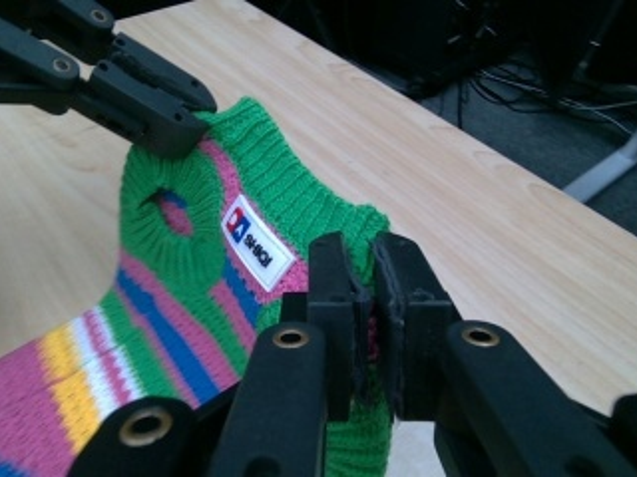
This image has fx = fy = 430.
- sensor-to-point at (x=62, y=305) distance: 0.227 m.
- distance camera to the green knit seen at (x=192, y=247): 0.182 m.
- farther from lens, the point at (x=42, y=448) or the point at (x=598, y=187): The point at (x=598, y=187).
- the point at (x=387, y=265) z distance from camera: 0.092 m.
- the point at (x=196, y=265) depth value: 0.182 m.
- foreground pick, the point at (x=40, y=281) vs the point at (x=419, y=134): The point at (x=40, y=281).
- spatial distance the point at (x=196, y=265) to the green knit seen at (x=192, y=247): 0.008 m.
